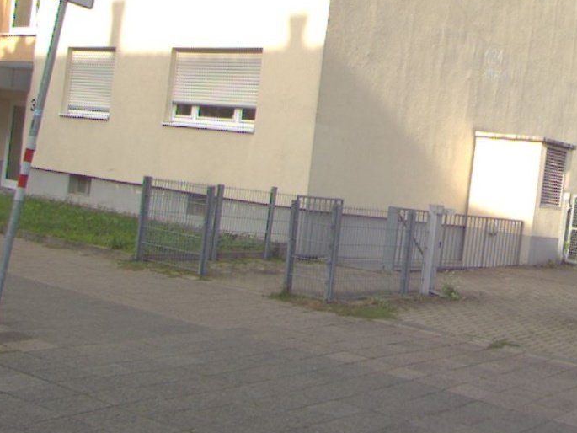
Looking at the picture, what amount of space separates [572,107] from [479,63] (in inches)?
162

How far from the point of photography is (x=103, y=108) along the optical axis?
18034mm

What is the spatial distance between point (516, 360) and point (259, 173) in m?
7.80

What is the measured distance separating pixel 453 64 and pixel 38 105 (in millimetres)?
9183

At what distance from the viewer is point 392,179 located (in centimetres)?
1488

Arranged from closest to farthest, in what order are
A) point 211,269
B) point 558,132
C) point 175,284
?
1. point 175,284
2. point 211,269
3. point 558,132

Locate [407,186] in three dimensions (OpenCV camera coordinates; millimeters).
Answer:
(2162, -529, 15151)

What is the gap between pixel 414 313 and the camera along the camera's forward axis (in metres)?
9.38

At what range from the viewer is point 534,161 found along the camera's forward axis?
15.5 m

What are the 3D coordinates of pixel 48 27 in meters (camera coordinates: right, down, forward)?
(-4.94, -3.88, 19.38)

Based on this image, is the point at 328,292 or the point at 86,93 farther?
the point at 86,93

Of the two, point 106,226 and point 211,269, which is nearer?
point 211,269

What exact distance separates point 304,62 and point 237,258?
3.28 meters

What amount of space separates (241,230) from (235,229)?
0.13 metres

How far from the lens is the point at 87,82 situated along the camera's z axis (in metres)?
18.4

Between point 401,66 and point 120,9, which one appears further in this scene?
point 120,9

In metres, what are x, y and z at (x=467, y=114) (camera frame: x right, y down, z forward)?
(3.53, -1.94, 16.21)

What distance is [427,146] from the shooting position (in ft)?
50.8

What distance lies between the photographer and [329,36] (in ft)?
44.1

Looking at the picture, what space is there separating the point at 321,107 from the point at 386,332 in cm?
592

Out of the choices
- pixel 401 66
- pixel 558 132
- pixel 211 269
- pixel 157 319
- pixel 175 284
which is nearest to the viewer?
pixel 157 319

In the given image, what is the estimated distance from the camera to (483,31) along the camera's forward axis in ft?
53.4

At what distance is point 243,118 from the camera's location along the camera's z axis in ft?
49.2
